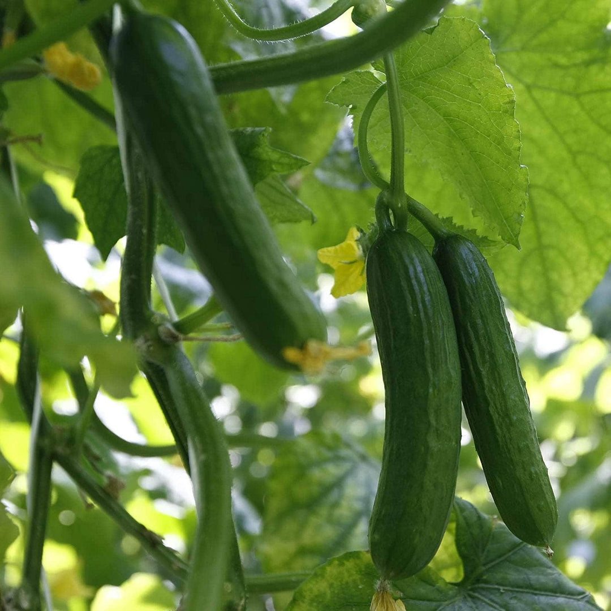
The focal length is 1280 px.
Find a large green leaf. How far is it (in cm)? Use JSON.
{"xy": [450, 126], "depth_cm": 67.6}
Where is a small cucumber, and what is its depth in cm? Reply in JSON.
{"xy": [413, 403], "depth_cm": 56.6}
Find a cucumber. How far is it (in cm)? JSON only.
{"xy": [207, 183], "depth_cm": 47.0}
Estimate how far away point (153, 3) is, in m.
0.795
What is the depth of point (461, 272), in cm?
61.9
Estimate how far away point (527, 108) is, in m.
0.856
